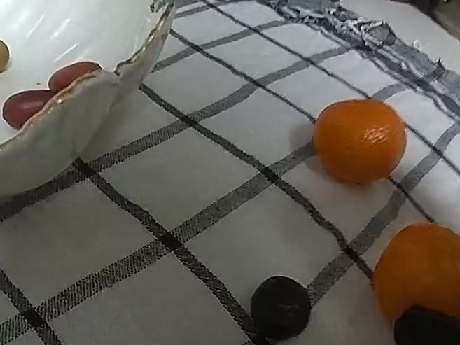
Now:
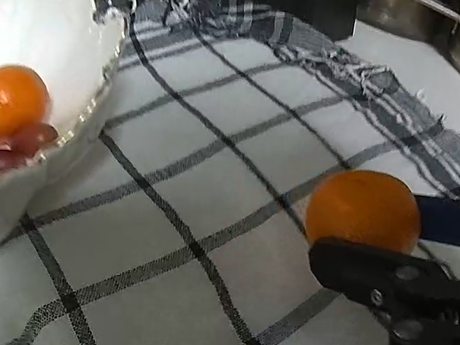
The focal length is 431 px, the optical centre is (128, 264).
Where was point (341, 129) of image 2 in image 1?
[356, 73]
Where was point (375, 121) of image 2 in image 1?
[384, 67]
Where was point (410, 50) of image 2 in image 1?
[397, 9]
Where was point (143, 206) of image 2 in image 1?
[194, 143]
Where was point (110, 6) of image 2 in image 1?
out of view
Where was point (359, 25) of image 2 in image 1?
out of view
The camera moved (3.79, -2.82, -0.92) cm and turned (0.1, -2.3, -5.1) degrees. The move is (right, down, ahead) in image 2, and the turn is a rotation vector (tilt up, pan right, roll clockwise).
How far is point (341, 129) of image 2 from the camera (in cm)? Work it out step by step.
In image 1: (356, 73)
Lens distortion: too large to triangulate
Estimated depth ≈ 25.3 cm
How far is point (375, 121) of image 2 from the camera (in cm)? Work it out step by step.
In image 1: (384, 67)
Lens distortion: too large to triangulate
Estimated depth ≈ 26.2 cm
